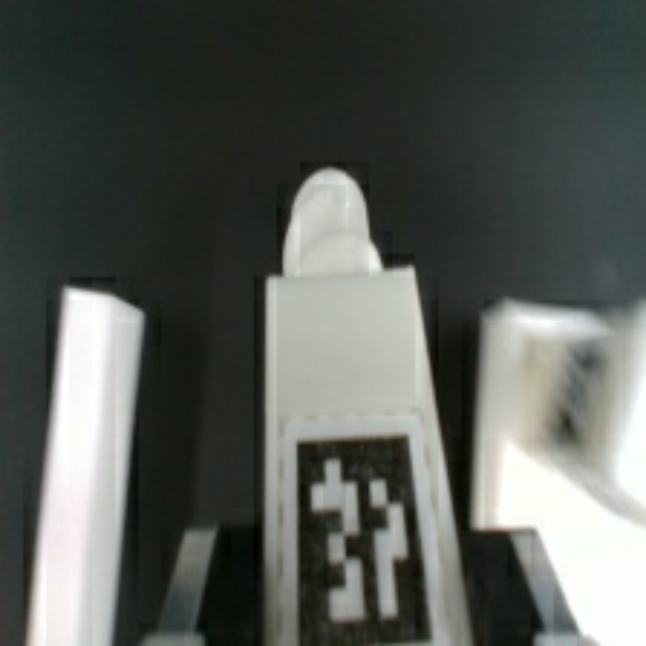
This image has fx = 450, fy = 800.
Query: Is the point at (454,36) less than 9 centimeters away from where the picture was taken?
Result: No
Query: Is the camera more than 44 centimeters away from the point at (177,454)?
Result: No
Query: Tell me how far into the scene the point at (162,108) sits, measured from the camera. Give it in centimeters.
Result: 21.7 centimeters
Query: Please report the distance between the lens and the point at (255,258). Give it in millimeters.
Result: 218 millimeters
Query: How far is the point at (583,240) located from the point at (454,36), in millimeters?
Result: 83 millimeters
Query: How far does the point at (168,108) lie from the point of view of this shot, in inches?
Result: 8.5 inches
